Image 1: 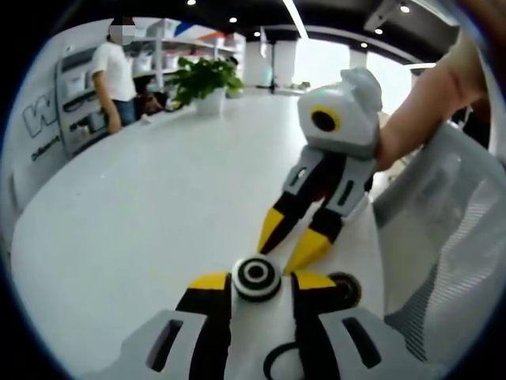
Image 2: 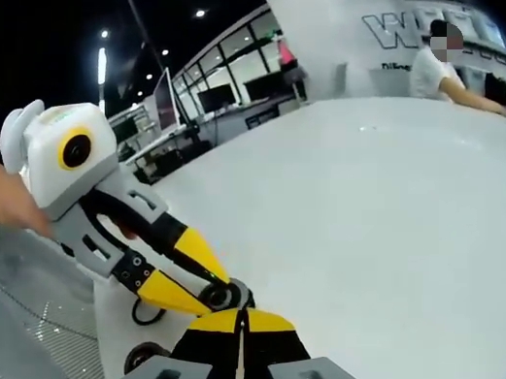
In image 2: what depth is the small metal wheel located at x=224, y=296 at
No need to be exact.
About 127 mm from the camera.
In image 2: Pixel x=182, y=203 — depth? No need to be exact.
356 mm.
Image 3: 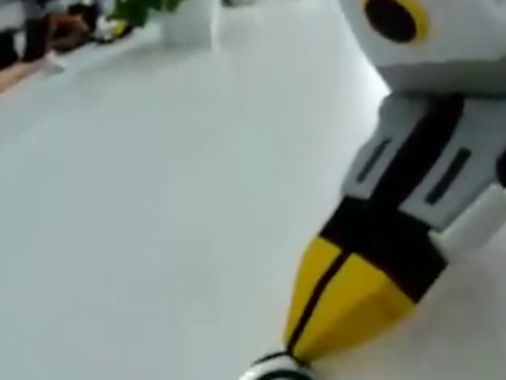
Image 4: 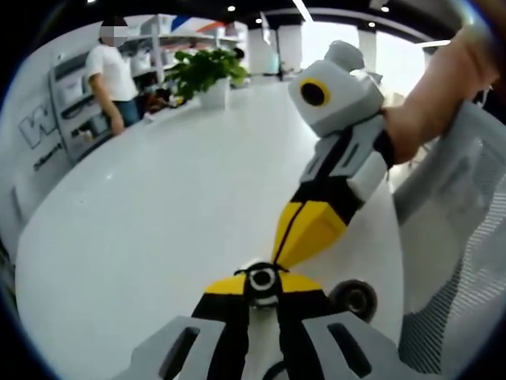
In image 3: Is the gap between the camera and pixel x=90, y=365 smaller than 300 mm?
Yes.
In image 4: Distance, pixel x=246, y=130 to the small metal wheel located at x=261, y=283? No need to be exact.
Approximately 368 mm.
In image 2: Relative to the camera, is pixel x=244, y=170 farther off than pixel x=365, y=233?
Yes.
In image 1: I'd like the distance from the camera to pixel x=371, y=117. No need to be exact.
Roughly 109 mm.
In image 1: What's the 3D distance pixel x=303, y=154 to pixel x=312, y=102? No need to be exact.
Best guess: 68 mm.
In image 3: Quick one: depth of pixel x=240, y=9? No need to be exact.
That's 1211 mm.
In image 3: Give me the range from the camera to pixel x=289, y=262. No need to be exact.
Close to 195 mm.
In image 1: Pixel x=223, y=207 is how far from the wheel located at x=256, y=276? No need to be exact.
116 mm
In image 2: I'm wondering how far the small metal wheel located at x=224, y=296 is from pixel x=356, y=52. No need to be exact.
About 2131 mm, straight-line.
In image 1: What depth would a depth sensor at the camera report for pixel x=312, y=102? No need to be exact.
Its depth is about 119 mm.
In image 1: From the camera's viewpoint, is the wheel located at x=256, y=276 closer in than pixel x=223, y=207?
Yes.
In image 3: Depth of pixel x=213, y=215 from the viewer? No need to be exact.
The camera is 238 mm from pixel x=213, y=215.
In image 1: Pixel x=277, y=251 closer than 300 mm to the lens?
Yes.
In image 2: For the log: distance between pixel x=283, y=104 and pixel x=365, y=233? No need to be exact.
Best guess: 2219 mm.
